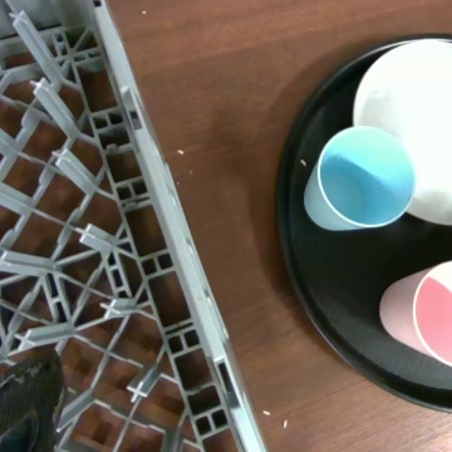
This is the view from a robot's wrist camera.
Would the round tray at pixel [345, 264] appear on the left or right if this photo were shown unmirrored?
Right

If this photo were flipped left-to-right, on which side would the light-blue cup at pixel [359, 188] appear, left or right?
Left

